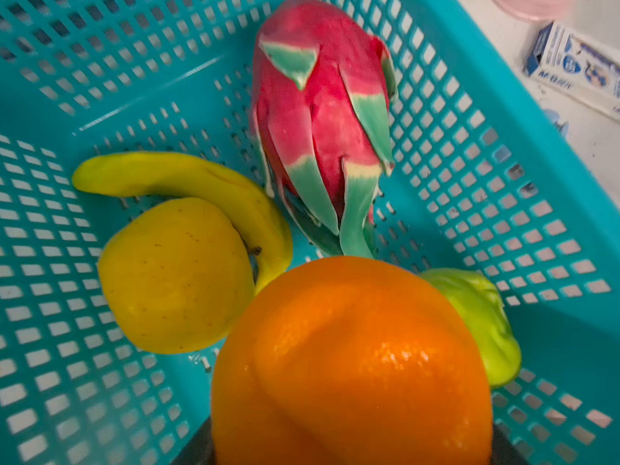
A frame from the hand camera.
Query: A point further along the ray from the orange located at (373,353) past the green fruit located at (472,293) lies on which side of the green fruit located at (472,293), right or left?
Result: right
Query: If a function returns true when its first argument is nearer the camera, does `check(the dragon fruit located at (323,92), the orange located at (373,353))` return true?
Result: no
Query: If this shot were printed on clear film and looked at from the front, would the yellow round fruit located at (174,265) appear on the right or left of the orange located at (373,353)?
Result: left
Query: Suppose a straight sweep across the picture passes the green fruit located at (472,293) and then the yellow round fruit located at (174,265). Does it end on the left or right side?
Result: left
